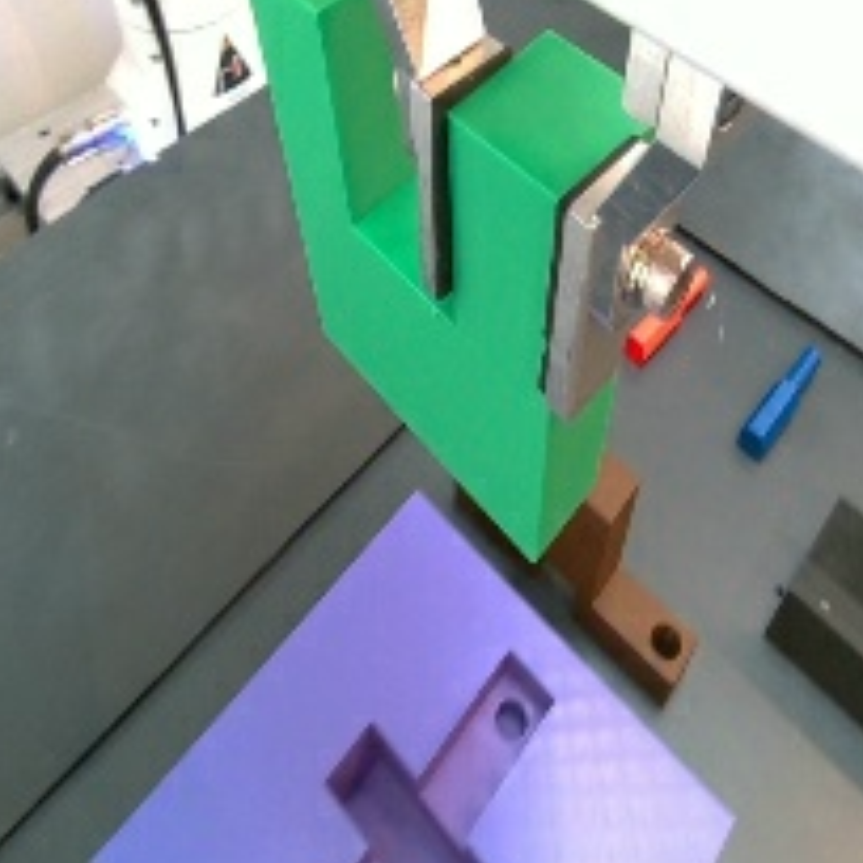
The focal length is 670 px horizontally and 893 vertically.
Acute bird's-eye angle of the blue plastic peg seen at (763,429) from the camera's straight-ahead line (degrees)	52
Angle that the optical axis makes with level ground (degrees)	51
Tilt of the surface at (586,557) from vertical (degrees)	1
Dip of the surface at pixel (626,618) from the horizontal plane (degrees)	2
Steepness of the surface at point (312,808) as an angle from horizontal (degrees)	0
